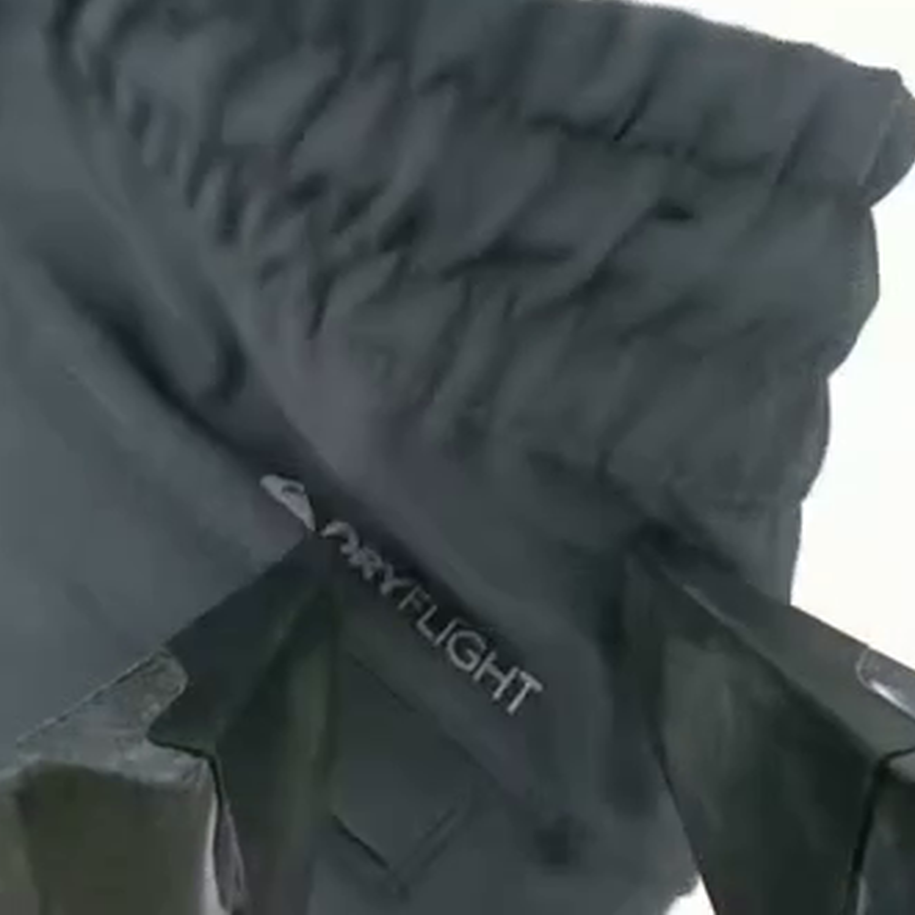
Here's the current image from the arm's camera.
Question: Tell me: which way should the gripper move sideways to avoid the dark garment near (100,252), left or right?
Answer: right

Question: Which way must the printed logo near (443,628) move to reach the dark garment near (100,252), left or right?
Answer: left

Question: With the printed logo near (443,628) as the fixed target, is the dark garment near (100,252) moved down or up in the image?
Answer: down

